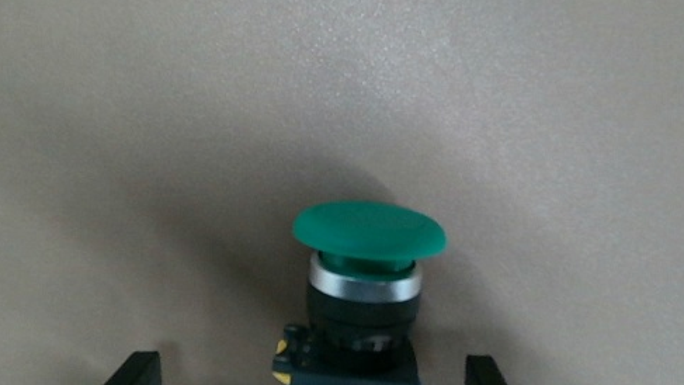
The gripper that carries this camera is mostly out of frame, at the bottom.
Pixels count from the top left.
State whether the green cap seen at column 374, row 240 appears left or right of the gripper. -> right
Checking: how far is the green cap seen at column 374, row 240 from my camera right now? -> roughly 13.2 cm
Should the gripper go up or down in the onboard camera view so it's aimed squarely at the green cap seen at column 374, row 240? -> up
